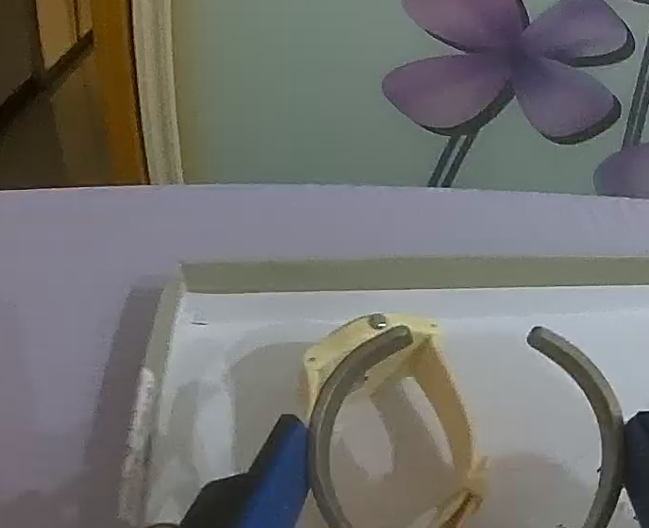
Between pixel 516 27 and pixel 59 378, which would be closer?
pixel 59 378

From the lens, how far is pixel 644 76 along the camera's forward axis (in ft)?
1.882

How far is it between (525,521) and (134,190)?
0.797 feet

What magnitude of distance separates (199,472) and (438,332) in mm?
88

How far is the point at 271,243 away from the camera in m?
0.263

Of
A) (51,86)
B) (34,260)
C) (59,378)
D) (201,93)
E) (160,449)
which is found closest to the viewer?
(160,449)

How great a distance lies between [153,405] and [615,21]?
23.60 inches

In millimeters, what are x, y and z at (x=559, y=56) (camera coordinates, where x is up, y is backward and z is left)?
(232, -569, -248)

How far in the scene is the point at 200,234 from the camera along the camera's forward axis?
0.267m

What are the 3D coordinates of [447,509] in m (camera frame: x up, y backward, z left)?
(-0.065, -0.142, -0.030)

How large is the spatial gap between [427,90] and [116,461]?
0.527 meters

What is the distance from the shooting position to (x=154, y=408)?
0.170m

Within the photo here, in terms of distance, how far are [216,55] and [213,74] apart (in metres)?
0.022

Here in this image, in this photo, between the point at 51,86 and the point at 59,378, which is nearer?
the point at 59,378

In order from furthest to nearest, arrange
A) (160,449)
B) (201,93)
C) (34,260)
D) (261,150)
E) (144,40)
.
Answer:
(261,150)
(201,93)
(144,40)
(34,260)
(160,449)

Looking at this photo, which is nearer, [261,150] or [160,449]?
[160,449]

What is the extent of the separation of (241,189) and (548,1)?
42.6cm

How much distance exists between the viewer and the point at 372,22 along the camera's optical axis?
0.557 meters

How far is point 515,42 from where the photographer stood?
1.846ft

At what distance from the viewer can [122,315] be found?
0.228 meters

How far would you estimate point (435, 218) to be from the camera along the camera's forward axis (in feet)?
0.911

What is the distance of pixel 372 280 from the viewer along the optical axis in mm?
216

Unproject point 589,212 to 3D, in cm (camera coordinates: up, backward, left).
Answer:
(2.8, -28.6, -14.0)
